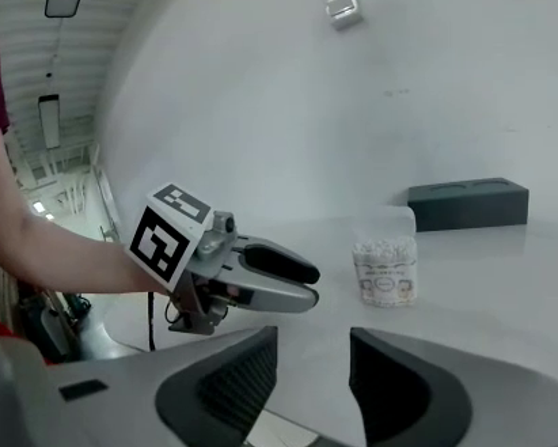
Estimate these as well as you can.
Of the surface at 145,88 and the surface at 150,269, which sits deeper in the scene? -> the surface at 145,88
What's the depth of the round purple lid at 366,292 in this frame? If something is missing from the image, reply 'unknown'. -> unknown
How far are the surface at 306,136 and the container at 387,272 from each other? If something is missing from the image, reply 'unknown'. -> 50.0 centimetres
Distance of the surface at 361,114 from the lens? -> 46.7 centimetres
